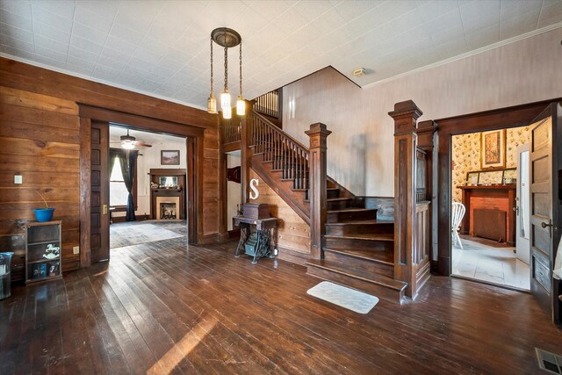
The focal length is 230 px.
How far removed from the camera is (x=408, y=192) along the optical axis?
8.57 ft

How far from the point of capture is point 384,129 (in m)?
3.96

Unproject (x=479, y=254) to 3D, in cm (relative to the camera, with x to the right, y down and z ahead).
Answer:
(371, 125, 431)

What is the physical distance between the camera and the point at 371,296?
270cm

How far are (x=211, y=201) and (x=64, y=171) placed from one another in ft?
8.45

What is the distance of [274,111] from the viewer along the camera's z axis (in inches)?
254

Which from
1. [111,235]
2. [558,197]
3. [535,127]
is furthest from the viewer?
[111,235]

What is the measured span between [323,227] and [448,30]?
2902mm

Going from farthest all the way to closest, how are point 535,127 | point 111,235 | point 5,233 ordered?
point 111,235 → point 5,233 → point 535,127

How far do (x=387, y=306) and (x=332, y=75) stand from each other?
428cm

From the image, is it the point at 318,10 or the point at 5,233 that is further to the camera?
the point at 5,233

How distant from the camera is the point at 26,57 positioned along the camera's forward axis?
322 cm

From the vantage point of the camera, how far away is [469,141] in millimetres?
6141

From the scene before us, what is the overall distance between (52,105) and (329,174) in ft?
15.9

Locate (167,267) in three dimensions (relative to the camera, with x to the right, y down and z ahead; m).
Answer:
(-1.84, 1.30, 3.73)

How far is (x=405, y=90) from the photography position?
3.70 m

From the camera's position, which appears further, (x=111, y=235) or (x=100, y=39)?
(x=111, y=235)

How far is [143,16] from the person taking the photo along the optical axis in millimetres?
2504

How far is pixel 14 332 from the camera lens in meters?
2.05

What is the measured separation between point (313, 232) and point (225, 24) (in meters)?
2.95

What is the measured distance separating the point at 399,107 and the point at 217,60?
2.60 m

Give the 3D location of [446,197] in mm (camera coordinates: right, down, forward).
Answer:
(2396, 140, 3332)

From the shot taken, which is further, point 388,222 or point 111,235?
point 111,235
